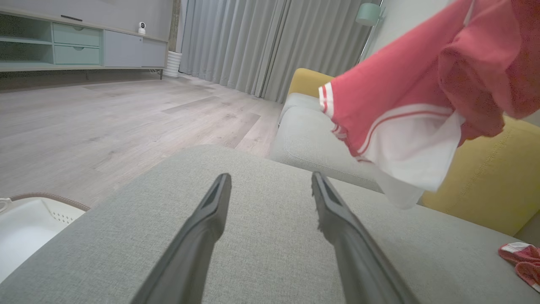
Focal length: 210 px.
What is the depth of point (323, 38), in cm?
343.2
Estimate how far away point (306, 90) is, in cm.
294.0
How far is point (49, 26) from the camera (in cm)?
134.8
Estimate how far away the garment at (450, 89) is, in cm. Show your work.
Actual size ≈ 12.8 cm
Edges: (412, 29), (480, 135)
Size in the image = √((480 − 412)² + (135 − 29)²) = 126 px
Depth = focal length × actual size ÷ size in the image = 210 × 12.8 ÷ 126 = 21.3 cm
